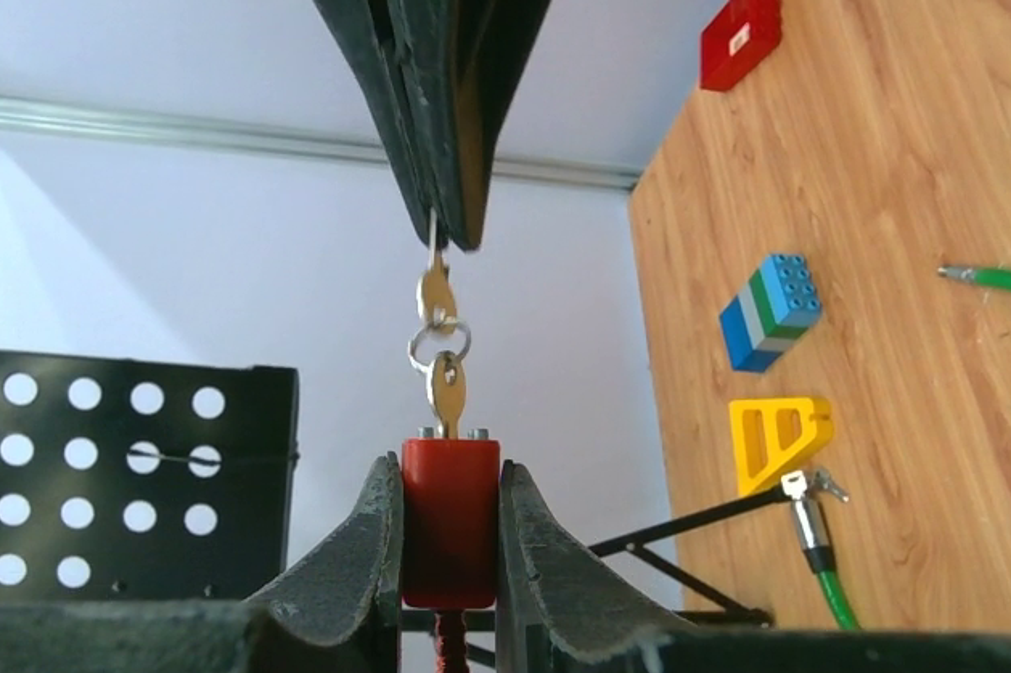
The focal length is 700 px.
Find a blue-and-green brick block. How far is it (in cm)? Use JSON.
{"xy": [772, 312], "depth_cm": 59.7}
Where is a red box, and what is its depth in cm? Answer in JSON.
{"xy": [740, 39], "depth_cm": 68.3}
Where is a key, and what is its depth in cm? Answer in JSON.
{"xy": [446, 384], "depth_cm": 14.1}
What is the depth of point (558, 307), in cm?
95.0
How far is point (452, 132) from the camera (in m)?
0.14
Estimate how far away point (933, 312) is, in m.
0.47
